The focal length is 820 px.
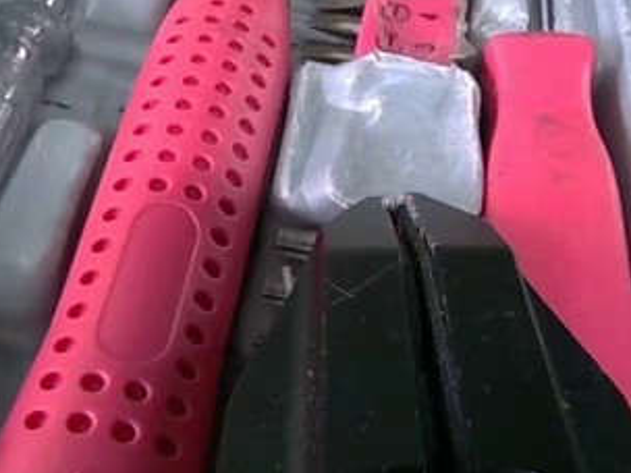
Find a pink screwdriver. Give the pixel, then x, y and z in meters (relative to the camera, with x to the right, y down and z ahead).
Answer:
(557, 202), at (0.033, -0.005, 0.111)

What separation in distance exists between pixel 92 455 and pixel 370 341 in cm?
3.2

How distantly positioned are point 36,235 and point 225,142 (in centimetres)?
2.7

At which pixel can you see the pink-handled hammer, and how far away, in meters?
[160,266], 0.096 meters

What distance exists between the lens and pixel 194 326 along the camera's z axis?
94mm

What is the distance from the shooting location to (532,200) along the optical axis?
11.1cm

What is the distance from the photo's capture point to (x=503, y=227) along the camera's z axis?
109 millimetres

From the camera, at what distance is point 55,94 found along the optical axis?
118 mm

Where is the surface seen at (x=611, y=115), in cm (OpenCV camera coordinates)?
(4.8, -2.0, 13.1)

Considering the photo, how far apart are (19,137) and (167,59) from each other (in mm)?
23

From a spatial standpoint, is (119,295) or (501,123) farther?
(501,123)

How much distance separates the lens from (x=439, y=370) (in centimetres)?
6.5

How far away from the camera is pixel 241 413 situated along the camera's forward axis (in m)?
0.070

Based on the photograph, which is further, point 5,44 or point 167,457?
point 5,44

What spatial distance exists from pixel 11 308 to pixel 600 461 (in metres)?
0.071

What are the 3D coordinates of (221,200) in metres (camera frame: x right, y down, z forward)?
(-0.012, -0.005, 0.105)

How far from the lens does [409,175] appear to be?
0.370 ft

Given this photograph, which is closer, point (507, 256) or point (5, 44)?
point (507, 256)

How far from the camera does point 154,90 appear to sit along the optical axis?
110 mm
